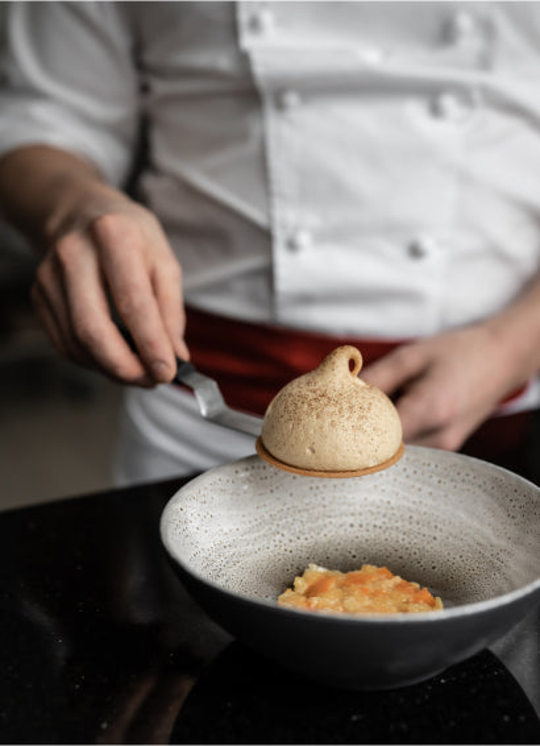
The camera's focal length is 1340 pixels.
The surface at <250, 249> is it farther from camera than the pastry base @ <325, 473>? yes
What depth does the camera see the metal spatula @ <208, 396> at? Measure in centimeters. 69.7
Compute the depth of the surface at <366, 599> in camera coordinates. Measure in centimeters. 61.1
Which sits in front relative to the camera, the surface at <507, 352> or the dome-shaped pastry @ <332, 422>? dome-shaped pastry @ <332, 422>
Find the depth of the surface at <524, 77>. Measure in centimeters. 80.8
